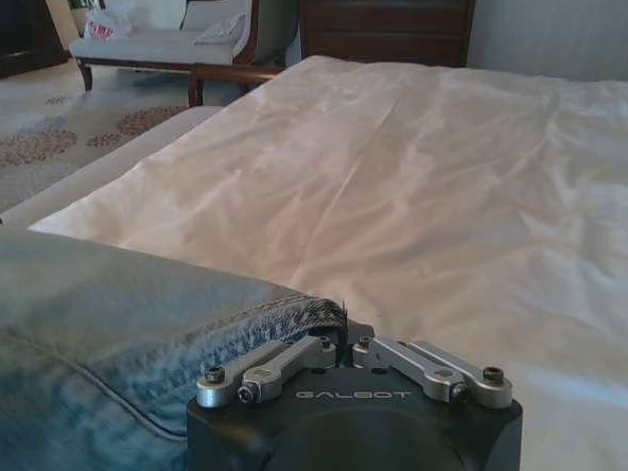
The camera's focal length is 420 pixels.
<question>Verify: the spot at [144, 4] has smaller depth from the camera than the spot at [338, 36]. (yes/no)</question>
<answer>no</answer>
<question>Is the separation between the spot at [486, 397] and the camera under 0.07 metres? (yes/no)</question>
<answer>no</answer>
<question>which one is more distant the spot at [563, 89] or the spot at [576, 231]</question>
<answer>the spot at [563, 89]</answer>
<question>Need depth of the spot at [397, 125] from the camera.</question>
<answer>0.97 metres</answer>
<question>For this image, determine the depth of the spot at [303, 48].</question>
<answer>2.98 metres</answer>
